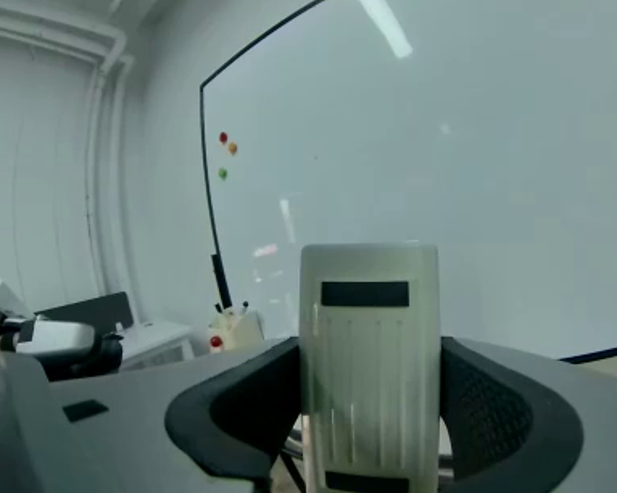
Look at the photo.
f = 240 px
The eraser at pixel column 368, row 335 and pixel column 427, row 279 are 3cm apart.
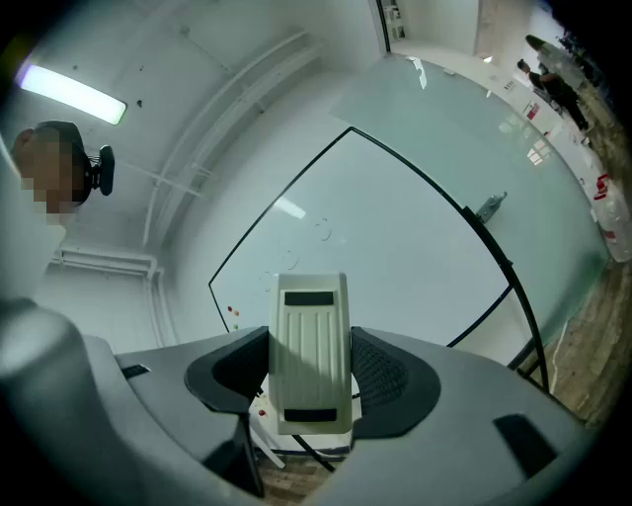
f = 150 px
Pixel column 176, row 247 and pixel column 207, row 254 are 117cm apart.
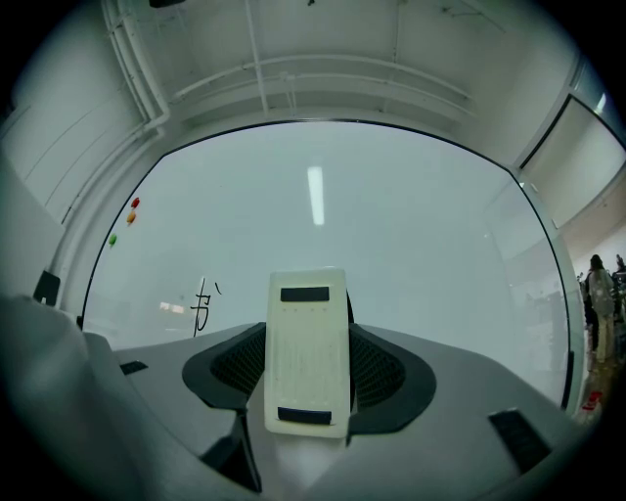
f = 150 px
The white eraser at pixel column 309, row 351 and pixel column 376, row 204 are 16cm apart.
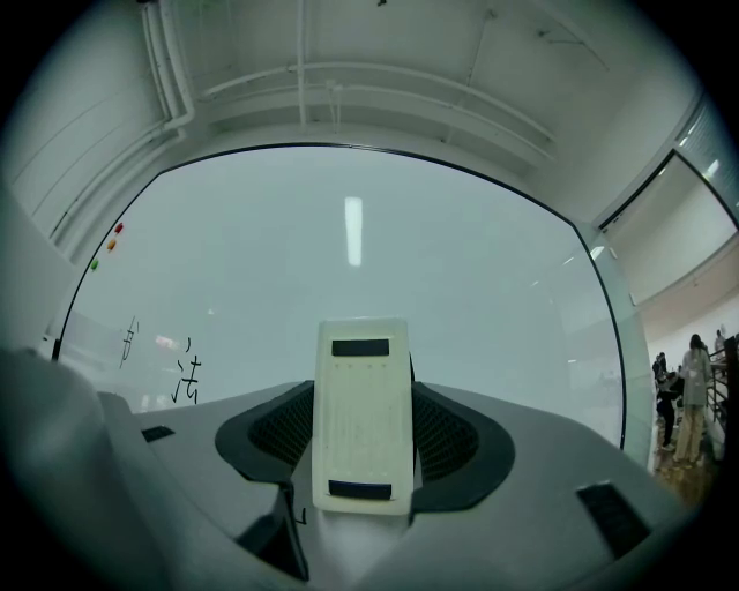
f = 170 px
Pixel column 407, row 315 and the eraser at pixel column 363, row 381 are 7cm apart.
